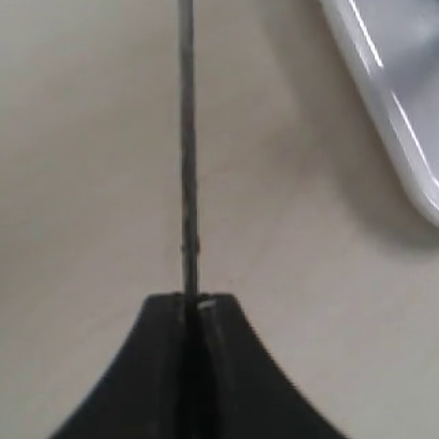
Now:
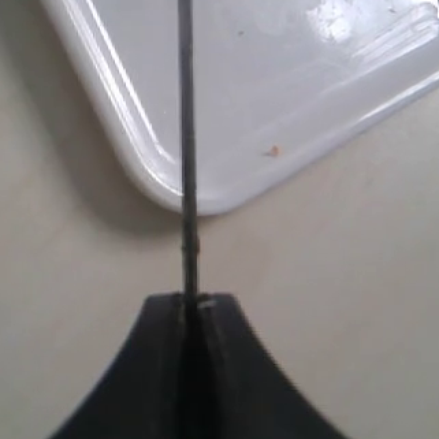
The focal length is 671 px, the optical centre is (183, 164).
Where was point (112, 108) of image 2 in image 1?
[399, 147]
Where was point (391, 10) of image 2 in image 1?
out of view
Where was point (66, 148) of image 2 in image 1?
[360, 177]
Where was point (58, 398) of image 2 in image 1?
[356, 370]
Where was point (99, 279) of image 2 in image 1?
[385, 281]
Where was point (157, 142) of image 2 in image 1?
[432, 174]
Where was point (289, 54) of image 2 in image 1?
out of view
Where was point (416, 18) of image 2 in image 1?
out of view
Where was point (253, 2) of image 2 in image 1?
out of view
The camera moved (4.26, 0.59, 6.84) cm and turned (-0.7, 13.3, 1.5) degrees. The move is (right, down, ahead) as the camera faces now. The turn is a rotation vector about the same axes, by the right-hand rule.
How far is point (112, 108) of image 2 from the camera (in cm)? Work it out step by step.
Same point in image 1: (399, 147)
Lens distortion: small
Corrected for the turn = (399, 147) rotated by (0.7, -13.3, -1.5) degrees = (236, 136)
Parallax in x = 236 - 112 = 124 px
Pixels from centre = 236 - 183 = 53 px
Depth = (focal length · move right - pixels from centre · move ahead) / parallax = (671 · 4.26 - 53 · 6.84) / 124 = (2858.46 - 362.52) / 124 = 2495.94 / 124 = 20.1 cm
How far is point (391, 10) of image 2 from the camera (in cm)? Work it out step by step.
Same point in image 1: out of view, so can't triangulate
Depth by eye ≈ 28.2 cm
